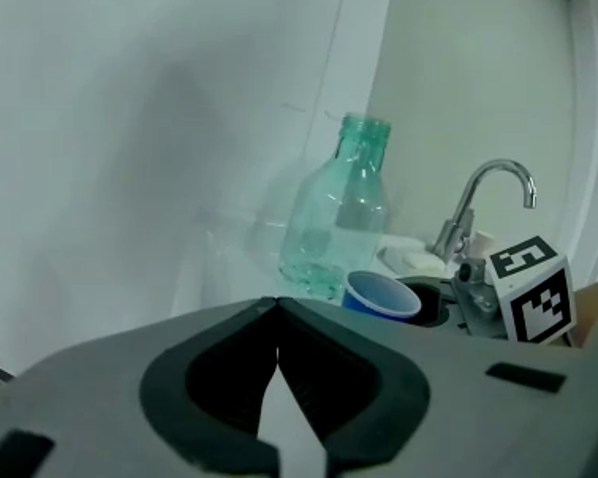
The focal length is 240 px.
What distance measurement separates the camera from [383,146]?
10.95 inches

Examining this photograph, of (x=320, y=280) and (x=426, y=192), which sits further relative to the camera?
(x=426, y=192)

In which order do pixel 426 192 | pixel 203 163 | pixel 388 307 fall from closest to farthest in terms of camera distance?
1. pixel 388 307
2. pixel 203 163
3. pixel 426 192

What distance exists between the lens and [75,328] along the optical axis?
419 millimetres

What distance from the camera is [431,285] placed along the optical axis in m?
0.24

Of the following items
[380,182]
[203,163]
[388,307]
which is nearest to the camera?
[388,307]

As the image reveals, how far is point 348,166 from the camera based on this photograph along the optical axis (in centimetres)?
27.5

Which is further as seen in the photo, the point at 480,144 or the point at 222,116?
the point at 480,144

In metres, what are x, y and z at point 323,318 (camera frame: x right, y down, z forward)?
(0.010, 0.033, 0.100)

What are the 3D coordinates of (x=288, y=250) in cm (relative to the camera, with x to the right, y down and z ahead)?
(-1.3, 1.6, 31.5)

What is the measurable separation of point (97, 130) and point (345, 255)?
16.81 inches

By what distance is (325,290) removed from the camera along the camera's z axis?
0.32 meters

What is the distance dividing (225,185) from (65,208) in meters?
0.31

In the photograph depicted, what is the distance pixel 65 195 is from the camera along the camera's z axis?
1.012 feet

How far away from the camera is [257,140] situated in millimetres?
358

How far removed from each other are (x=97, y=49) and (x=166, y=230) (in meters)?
0.34

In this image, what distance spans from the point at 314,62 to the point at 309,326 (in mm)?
394

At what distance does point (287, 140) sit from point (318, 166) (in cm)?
7.4

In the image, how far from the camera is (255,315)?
0.334 feet

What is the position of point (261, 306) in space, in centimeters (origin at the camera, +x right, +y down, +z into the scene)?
(-1.6, 3.1, 10.9)

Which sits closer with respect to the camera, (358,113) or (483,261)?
(483,261)

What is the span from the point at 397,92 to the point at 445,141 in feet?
0.74

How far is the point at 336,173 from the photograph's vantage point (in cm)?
27.5
